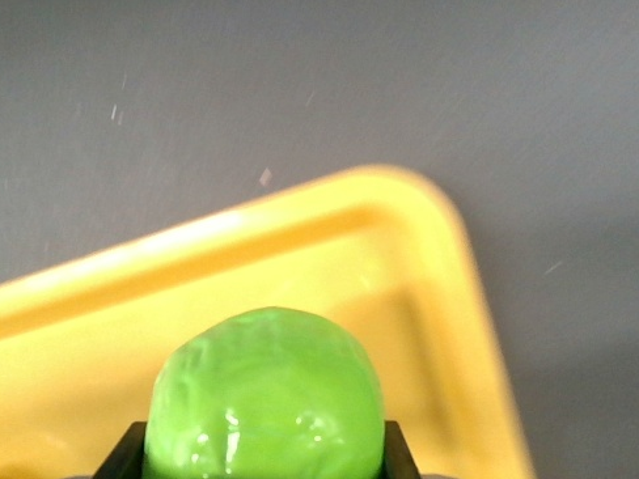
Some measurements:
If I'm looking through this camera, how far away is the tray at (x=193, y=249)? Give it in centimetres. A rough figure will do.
21 cm
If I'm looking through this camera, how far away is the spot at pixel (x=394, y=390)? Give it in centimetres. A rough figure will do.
23 cm
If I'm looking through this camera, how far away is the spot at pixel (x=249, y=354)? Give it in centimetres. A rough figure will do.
12 cm
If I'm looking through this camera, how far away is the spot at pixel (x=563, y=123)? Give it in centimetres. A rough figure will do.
22 cm
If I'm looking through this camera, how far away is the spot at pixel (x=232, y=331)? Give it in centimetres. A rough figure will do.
13 cm
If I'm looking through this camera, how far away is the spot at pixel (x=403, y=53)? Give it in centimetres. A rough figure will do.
23 cm
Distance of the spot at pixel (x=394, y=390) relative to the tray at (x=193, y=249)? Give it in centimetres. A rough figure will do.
11 cm
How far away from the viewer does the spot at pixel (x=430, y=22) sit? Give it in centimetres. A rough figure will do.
22 cm
